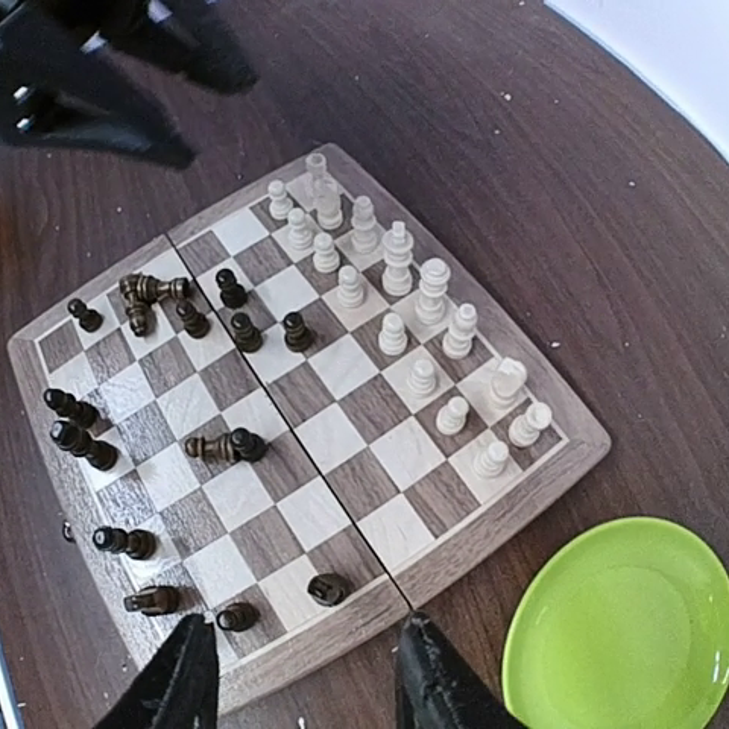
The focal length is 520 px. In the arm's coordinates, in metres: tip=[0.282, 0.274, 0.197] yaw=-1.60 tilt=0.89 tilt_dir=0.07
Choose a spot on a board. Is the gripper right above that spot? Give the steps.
Board: pixel (371, 497)
Where the gripper would land: (345, 616)
Error right in the image: about 0.015 m
Error up in the image: about 0.060 m
Image right, in the arm's axes = (cos(yaw), sin(yaw)) = (cos(-1.60), sin(-1.60)) = (-0.029, -1.000)
Image up, in the arm's axes = (-sin(yaw), cos(yaw)) = (1.000, -0.029)
Move = error right * image right + error up * image up = 0.015 * (-0.029, -1.000) + 0.060 * (1.000, -0.029) = (0.060, -0.017) m
Goal = tip + move = (0.282, 0.274) + (0.060, -0.017) = (0.342, 0.257) m
Length of the move = sqrt(0.060^2 + (-0.017)^2) = 0.062 m
Lined up (within 0.02 m)? 0.062 >= 0.02, so no
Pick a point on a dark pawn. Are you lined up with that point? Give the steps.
Dark pawn: pixel (61, 401)
Where the gripper would land: (345, 616)
Error right in the image: about -0.152 m
Error up in the image: about 0.110 m
Image right, in the arm's axes = (cos(yaw), sin(yaw)) = (cos(-1.60), sin(-1.60)) = (-0.029, -1.000)
Image up, in the arm's axes = (-sin(yaw), cos(yaw)) = (1.000, -0.029)
Move = error right * image right + error up * image up = -0.152 * (-0.029, -1.000) + 0.110 * (1.000, -0.029) = (0.114, 0.149) m
Goal = tip + move = (0.282, 0.274) + (0.114, 0.149) = (0.396, 0.423) m
Length of the move = sqrt(0.114^2 + 0.149^2) = 0.188 m
Lined up (within 0.02 m)? 0.188 >= 0.02, so no
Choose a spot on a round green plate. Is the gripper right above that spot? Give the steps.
Round green plate: pixel (624, 626)
Where the gripper would land: (345, 616)
Error right in the image: about 0.157 m
Error up in the image: about -0.026 m
Image right, in the arm's axes = (cos(yaw), sin(yaw)) = (cos(-1.60), sin(-1.60)) = (-0.029, -1.000)
Image up, in the arm's axes = (-sin(yaw), cos(yaw)) = (1.000, -0.029)
Move = error right * image right + error up * image up = 0.157 * (-0.029, -1.000) + (-0.026) * (1.000, -0.029) = (-0.031, -0.156) m
Goal = tip + move = (0.282, 0.274) + (-0.031, -0.156) = (0.251, 0.118) m
Length of the move = sqrt((-0.031)^2 + (-0.156)^2) = 0.159 m
Lined up (within 0.02 m)? 0.159 >= 0.02, so no
